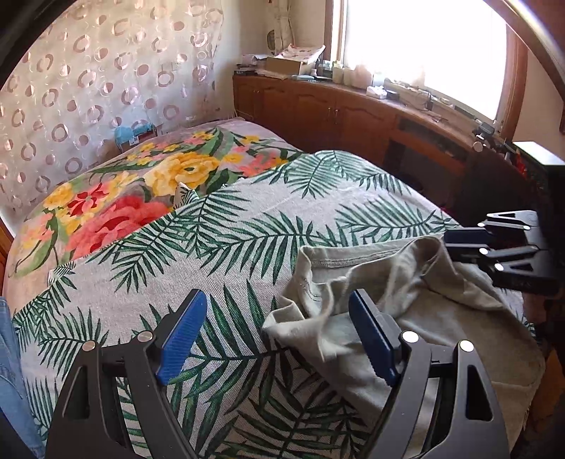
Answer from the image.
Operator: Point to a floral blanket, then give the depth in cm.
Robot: <117, 197>, 60.2 cm
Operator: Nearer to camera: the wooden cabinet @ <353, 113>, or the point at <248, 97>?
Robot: The wooden cabinet @ <353, 113>
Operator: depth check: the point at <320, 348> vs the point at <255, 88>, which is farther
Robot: The point at <255, 88>
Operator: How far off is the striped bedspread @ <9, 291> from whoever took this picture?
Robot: Not in this picture
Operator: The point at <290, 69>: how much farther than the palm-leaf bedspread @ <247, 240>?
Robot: Roughly 102.9 cm
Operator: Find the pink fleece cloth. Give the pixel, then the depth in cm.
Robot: Pink fleece cloth not visible
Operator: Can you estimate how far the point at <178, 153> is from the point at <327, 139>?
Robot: Roughly 90.3 cm
